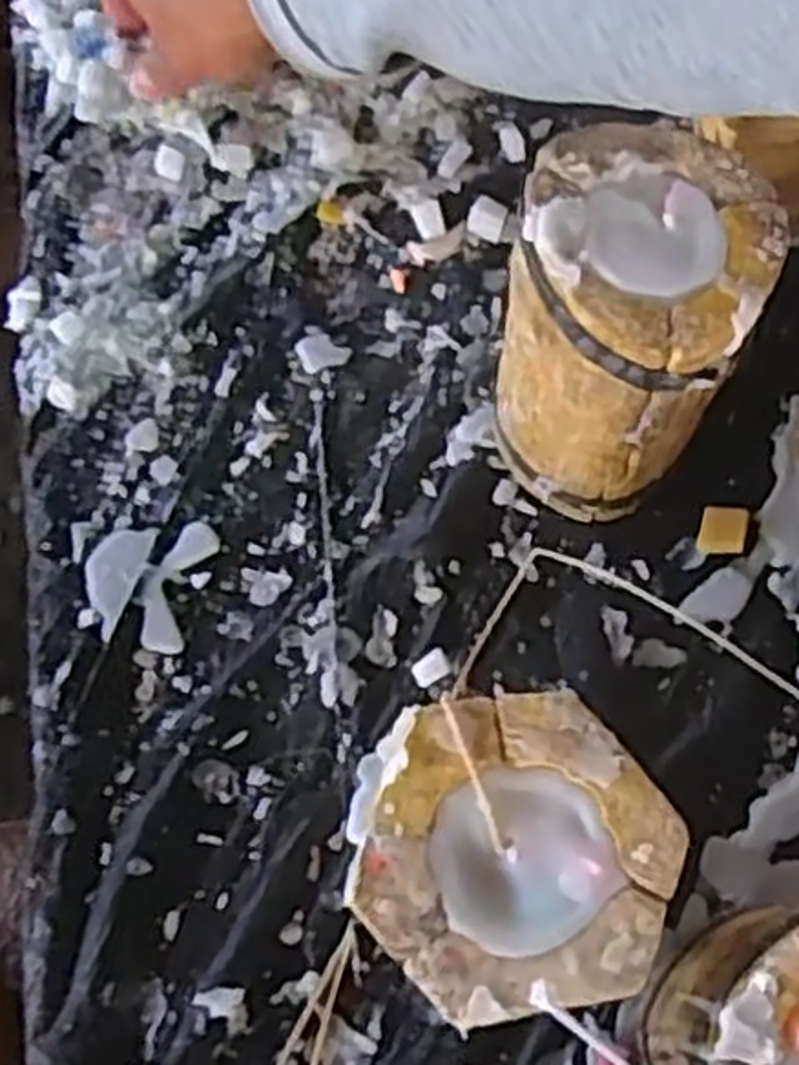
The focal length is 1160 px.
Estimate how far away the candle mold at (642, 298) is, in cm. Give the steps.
Opposite edges: (615, 123), (615, 520)
Physical span ≈ 15.9 cm
Span in the image = 520 − 123 = 397 px
Distance = focal length × physical span / span in the image = 1160 × 15.9 / 397 = 46.5 cm
